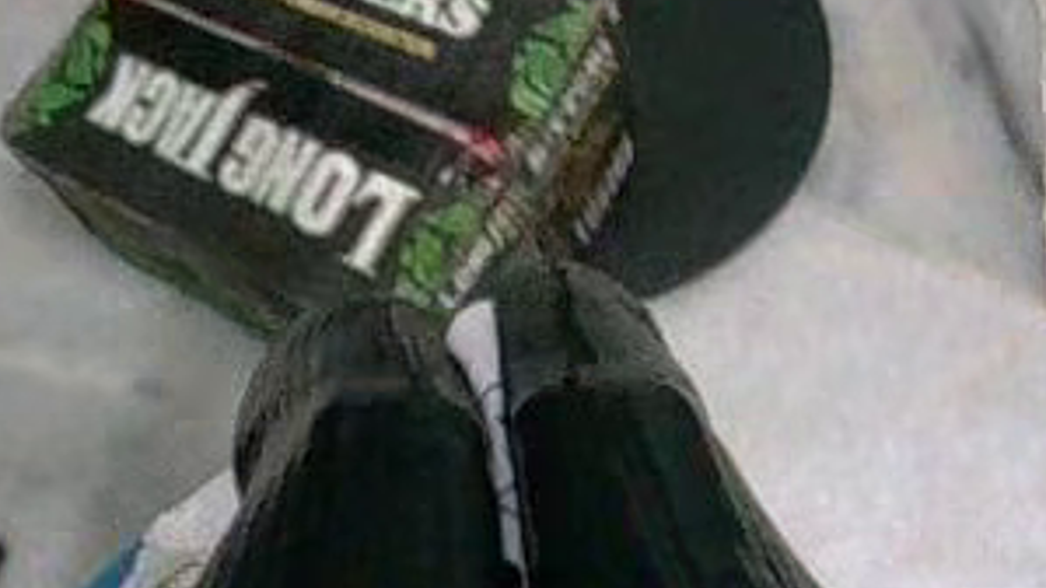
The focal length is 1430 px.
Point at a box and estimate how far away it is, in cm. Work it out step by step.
Location: (323, 96)
Edges: (73, 26), (602, 210)
Size in pixels = √((602 - 73)² + (210 - 26)²) = 560 px
Physical size ≈ 26.1 cm
Distance from the camera = focal length · physical size / size in pixels = 1430 · 26.1 / 560 = 66.6 cm
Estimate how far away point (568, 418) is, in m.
0.071
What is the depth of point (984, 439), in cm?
66.5
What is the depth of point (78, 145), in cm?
64.3
